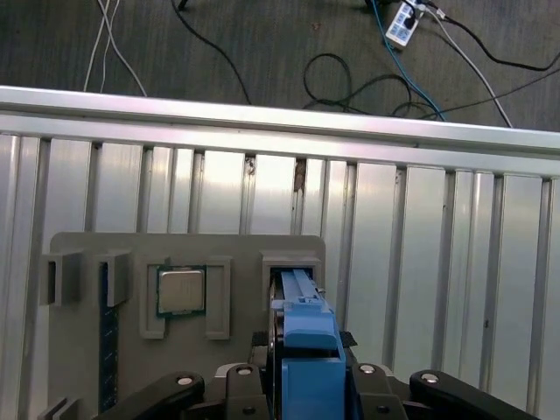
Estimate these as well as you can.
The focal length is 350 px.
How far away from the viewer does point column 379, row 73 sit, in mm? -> That's 1130 mm.
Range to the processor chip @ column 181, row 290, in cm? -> 25.1 cm.
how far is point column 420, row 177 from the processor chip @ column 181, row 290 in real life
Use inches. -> Somewhere around 8.0 in.
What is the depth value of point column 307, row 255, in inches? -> It's 10.1 in away.
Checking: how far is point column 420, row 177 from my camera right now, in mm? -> 276 mm, roughly.
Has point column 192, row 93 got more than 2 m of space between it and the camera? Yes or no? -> no
